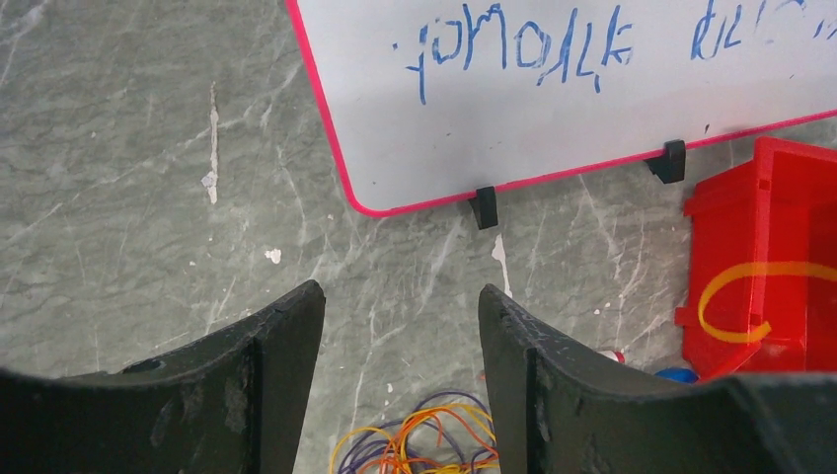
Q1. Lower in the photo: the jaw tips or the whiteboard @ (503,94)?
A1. the jaw tips

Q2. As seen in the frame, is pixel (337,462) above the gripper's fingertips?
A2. no

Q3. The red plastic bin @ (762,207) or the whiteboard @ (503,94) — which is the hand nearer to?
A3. the whiteboard

